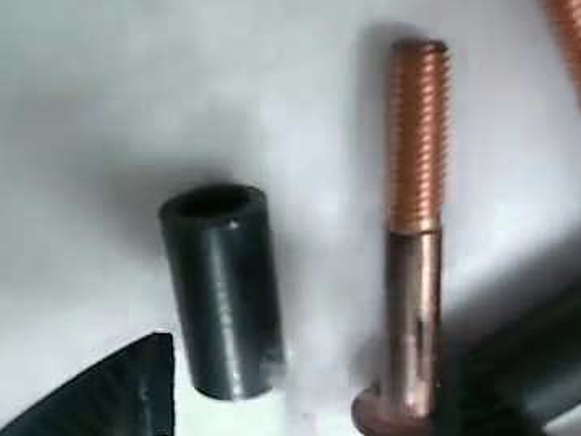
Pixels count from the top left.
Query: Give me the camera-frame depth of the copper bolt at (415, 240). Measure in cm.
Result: 12.2 cm
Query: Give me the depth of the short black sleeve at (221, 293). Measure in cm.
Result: 11.8 cm
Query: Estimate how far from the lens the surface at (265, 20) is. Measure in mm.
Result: 115 mm
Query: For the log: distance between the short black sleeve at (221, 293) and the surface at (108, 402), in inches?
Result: 1.0 in
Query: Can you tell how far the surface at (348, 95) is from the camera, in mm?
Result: 120 mm
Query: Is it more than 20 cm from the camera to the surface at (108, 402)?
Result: no
